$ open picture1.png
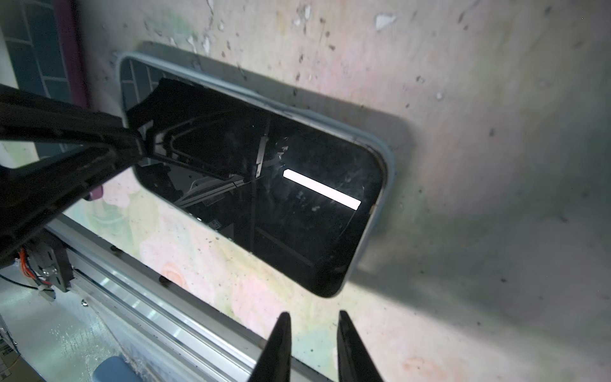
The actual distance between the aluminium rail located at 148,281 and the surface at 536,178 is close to 27.1 centimeters.
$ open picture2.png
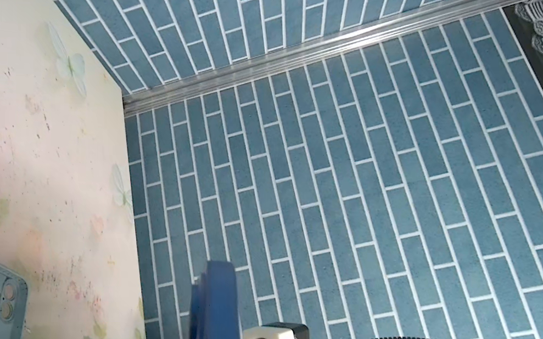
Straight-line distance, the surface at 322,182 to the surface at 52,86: 51.8 centimeters.
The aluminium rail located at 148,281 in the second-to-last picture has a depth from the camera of 19.9 centimeters.
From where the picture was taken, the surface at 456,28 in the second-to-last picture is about 6.9 centimeters away.
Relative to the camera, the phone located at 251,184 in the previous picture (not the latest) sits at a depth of 11.0 centimeters.
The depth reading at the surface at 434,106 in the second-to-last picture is 7.8 centimeters.
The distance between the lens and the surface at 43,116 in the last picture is 46.6 centimeters.
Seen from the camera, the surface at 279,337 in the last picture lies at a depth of 22.1 centimeters.
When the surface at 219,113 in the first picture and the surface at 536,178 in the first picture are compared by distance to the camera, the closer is the surface at 536,178 in the first picture.
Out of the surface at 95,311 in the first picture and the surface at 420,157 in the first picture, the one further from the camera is the surface at 95,311 in the first picture.
